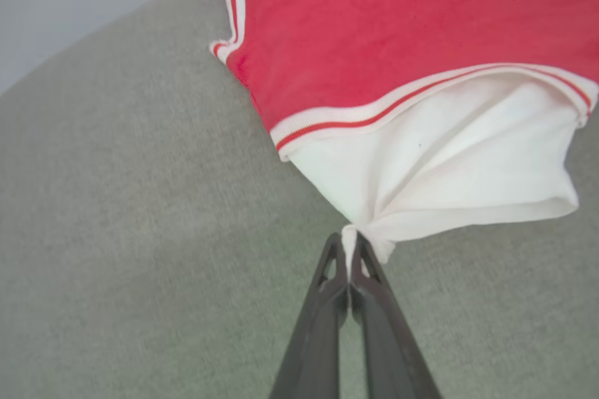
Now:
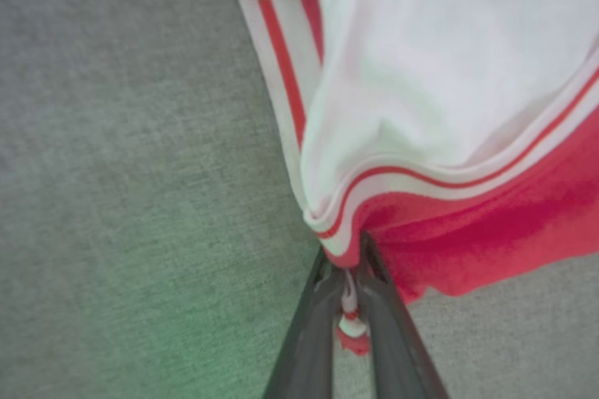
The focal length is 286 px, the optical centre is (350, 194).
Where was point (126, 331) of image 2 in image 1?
out of view
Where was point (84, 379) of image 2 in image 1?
out of view
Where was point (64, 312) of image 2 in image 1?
out of view
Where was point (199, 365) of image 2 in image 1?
out of view
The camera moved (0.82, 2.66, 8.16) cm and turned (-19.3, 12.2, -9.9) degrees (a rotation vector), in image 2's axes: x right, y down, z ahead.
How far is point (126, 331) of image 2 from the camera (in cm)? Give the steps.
Same point in image 1: out of view, so can't triangulate
Depth by eye ≈ 8.5 cm
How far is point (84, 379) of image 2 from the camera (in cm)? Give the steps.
Same point in image 1: out of view, so can't triangulate
Depth by eye ≈ 8.5 cm
